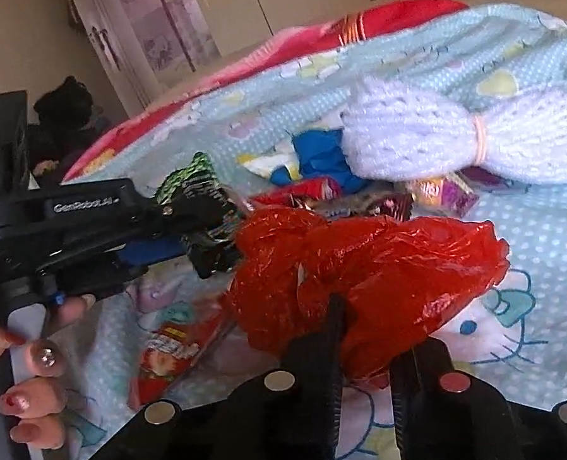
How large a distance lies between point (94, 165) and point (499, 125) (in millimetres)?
685

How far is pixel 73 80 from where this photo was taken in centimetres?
194.7

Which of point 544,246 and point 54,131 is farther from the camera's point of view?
point 54,131

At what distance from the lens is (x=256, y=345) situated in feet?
0.483

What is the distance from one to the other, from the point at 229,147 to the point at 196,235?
16.1cm

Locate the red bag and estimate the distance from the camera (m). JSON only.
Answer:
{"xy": [369, 264], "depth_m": 0.117}

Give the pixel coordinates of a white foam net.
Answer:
(463, 137)

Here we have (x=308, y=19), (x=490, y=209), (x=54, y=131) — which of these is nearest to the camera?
(x=490, y=209)

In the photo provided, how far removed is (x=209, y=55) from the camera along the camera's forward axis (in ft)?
10.674

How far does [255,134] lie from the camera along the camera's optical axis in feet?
1.216

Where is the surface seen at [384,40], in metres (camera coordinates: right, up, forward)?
(0.139, 0.281, 0.508)

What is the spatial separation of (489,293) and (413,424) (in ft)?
0.337

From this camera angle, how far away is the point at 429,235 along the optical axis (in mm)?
113

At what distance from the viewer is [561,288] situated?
0.435ft

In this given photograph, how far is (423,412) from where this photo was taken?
7.0 cm

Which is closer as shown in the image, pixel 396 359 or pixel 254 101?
pixel 396 359

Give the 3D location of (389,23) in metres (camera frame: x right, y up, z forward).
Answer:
(0.172, 0.362, 0.590)

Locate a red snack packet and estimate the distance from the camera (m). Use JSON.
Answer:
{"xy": [173, 351], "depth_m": 0.163}

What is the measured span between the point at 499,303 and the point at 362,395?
6.9cm

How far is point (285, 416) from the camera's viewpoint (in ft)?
0.241
